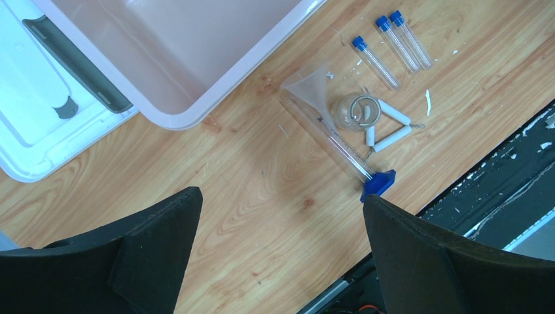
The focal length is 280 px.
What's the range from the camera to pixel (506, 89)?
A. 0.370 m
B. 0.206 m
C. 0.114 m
A
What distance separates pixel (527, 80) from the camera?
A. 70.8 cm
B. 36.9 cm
B
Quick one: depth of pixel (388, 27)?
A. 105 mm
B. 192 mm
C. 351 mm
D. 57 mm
C
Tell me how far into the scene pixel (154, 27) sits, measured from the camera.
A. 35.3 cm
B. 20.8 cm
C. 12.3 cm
A
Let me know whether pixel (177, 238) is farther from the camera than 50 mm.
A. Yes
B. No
A
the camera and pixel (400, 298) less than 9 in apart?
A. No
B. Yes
B
